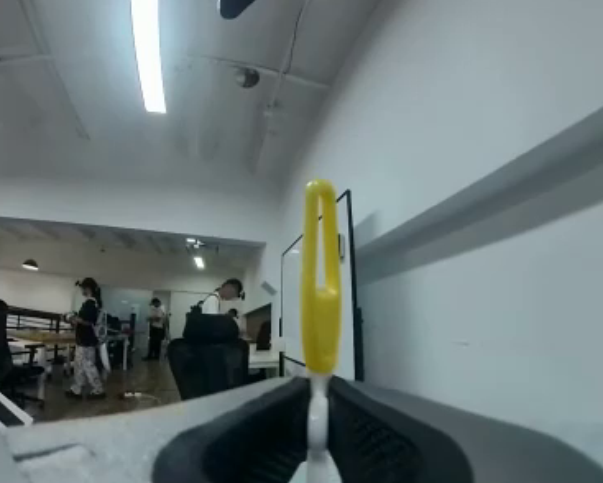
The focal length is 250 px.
| closer: the point at [173, 193] or the point at [212, 92] | The point at [212, 92]. |
| closer: the point at [385, 78] or the point at [117, 237] | The point at [385, 78]. |
| closer: the point at [480, 69] or the point at [201, 217] | The point at [480, 69]. |
| camera depth of the point at [268, 196] | 12 feet. |
